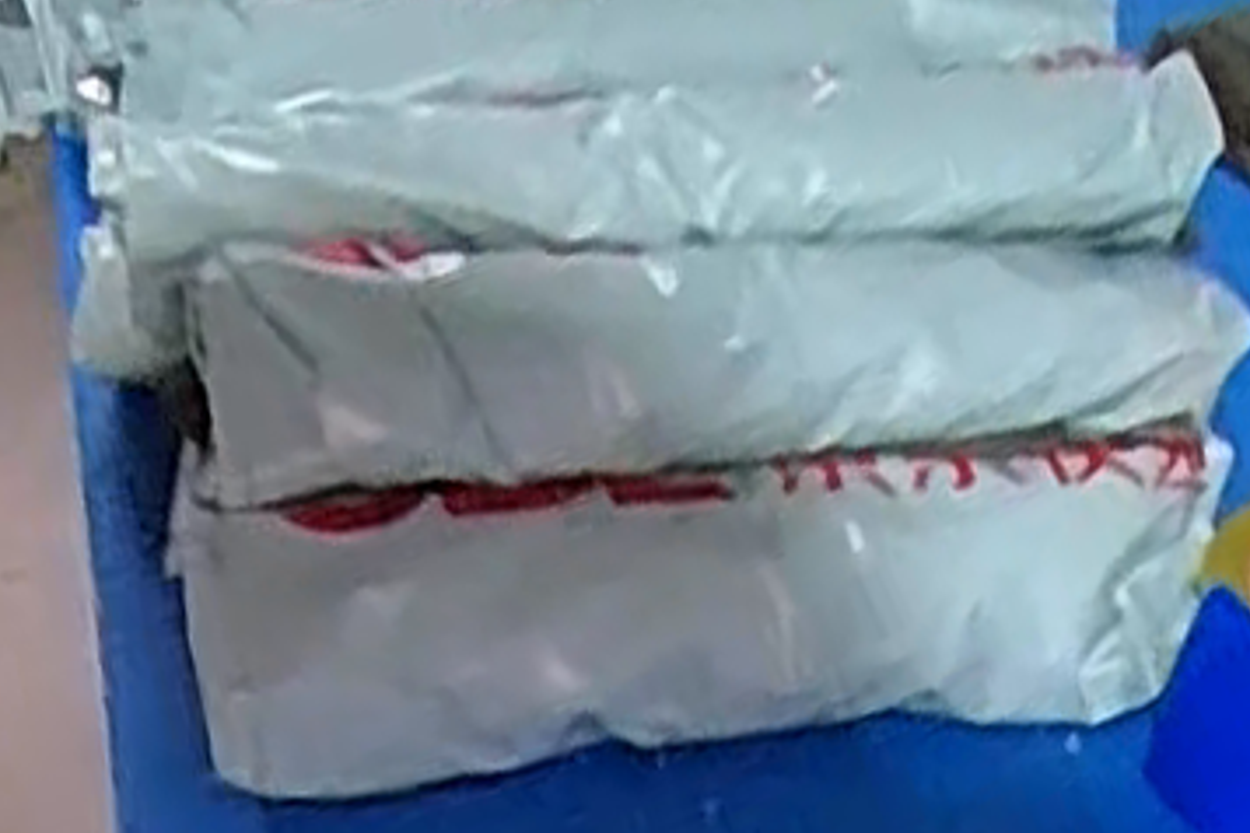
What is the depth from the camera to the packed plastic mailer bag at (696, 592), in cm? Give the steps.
Edges: (187, 625), (1192, 605)
Real span parallel to the image plane ~ 24.2 cm
Span in pixels = sqrt((1192 - 187)**2 + (625 - 605)**2) = 1005 px
Focal length ~ 2260 px
Depth = focal length * real span / span in pixels = 2260 * 24.2 / 1005 = 54.4 cm
